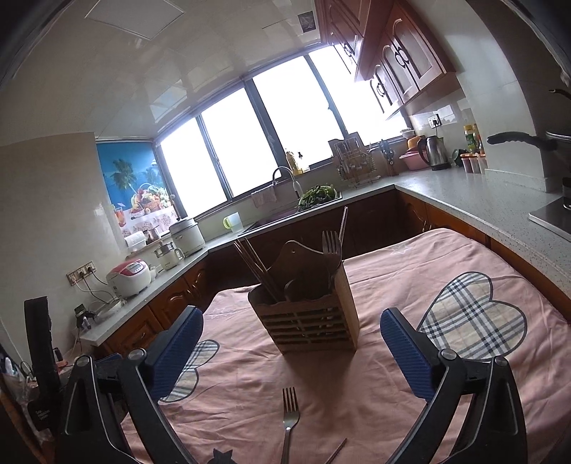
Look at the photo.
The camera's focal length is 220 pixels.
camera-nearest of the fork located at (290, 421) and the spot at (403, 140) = the fork located at (290, 421)
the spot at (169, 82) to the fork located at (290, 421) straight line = 2.20 meters
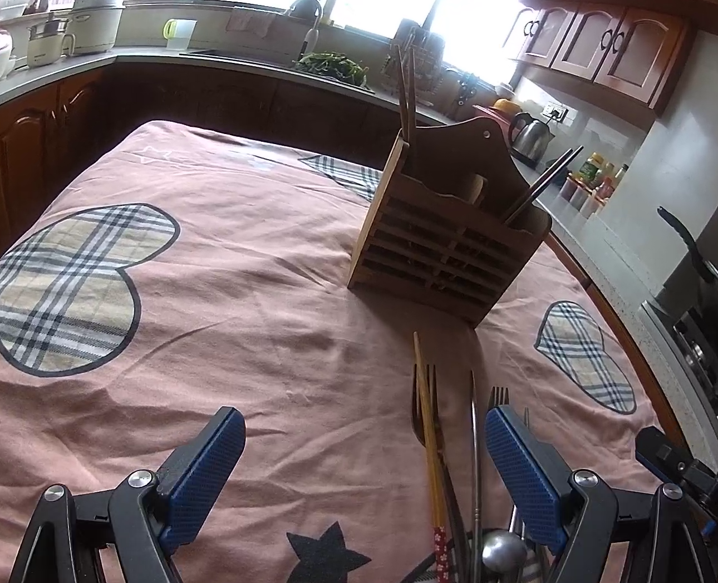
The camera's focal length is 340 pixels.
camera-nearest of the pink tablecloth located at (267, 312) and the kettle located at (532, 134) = the pink tablecloth
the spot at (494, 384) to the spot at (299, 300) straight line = 0.19 meters
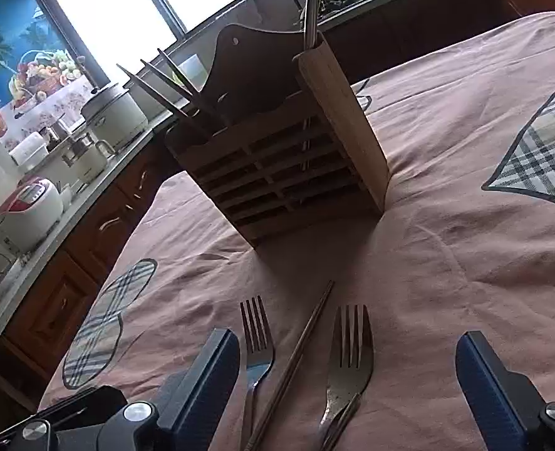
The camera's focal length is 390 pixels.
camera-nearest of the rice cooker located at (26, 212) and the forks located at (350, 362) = the forks
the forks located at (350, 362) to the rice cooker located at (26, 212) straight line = 1.36 meters
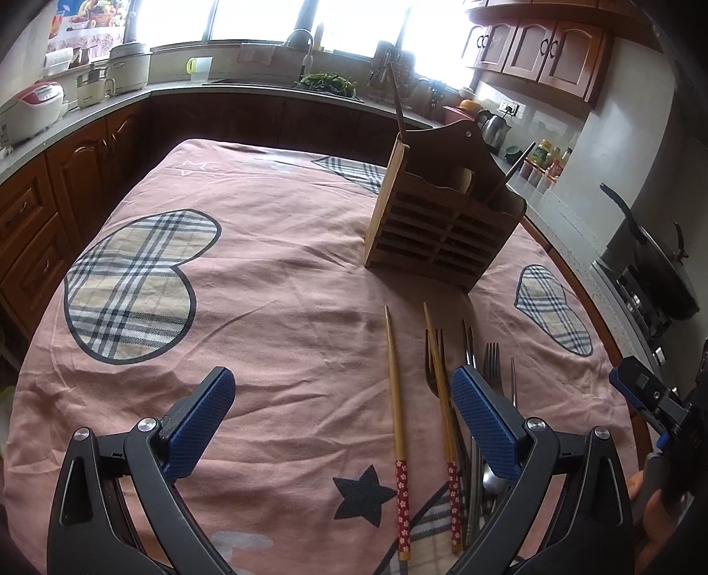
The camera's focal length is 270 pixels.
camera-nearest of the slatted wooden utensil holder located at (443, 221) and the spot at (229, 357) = the spot at (229, 357)
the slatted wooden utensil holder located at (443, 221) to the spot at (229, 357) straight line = 0.23 meters
